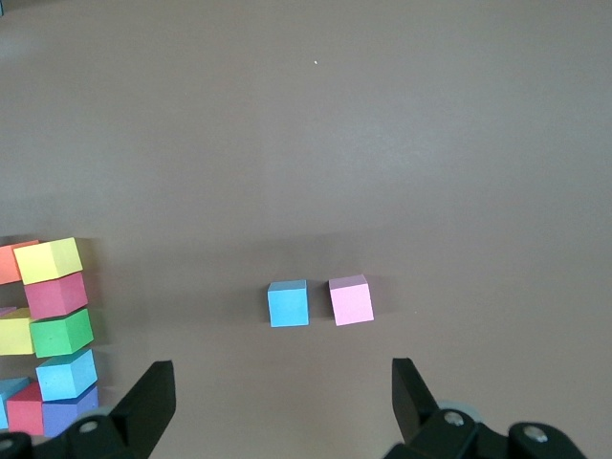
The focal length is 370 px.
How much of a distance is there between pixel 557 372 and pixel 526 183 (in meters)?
0.339

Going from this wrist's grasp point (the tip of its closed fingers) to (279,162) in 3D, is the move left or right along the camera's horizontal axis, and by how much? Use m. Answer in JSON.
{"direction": "left", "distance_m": 0.037}

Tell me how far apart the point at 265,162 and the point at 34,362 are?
22.40 inches

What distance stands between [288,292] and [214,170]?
238mm

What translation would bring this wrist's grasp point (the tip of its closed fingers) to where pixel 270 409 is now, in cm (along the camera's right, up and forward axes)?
(-5.9, -26.8, 51.1)

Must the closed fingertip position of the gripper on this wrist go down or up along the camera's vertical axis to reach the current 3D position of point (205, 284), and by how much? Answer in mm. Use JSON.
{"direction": "down", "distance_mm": 34}

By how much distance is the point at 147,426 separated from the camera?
0.124 m

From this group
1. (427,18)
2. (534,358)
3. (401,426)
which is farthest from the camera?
(534,358)

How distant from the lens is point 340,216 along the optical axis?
24.64 inches

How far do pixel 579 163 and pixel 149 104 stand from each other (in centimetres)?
71.6

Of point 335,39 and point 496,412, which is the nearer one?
point 335,39

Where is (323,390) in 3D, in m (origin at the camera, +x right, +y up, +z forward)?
(0.028, -0.288, 0.666)

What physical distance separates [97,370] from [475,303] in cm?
69.3

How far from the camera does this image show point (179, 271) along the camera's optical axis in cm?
64.9

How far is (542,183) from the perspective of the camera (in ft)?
1.984

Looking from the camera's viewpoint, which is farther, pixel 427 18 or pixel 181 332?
pixel 181 332

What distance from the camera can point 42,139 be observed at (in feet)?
2.065

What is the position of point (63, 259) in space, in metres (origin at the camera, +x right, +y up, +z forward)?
(-0.406, -0.048, 0.609)

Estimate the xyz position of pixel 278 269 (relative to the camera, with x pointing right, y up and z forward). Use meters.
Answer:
(-0.051, -0.066, 0.641)

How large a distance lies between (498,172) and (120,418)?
2.086ft

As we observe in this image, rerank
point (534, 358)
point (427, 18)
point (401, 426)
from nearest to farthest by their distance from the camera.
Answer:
1. point (401, 426)
2. point (427, 18)
3. point (534, 358)

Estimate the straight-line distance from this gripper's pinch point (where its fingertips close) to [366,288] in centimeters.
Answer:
43.0

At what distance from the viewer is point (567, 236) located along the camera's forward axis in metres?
0.613

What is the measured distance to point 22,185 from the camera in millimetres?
641

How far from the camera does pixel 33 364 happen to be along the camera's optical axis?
681 mm

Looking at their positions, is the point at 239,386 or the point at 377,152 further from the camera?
the point at 239,386

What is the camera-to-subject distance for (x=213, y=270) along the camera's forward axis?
25.43 inches
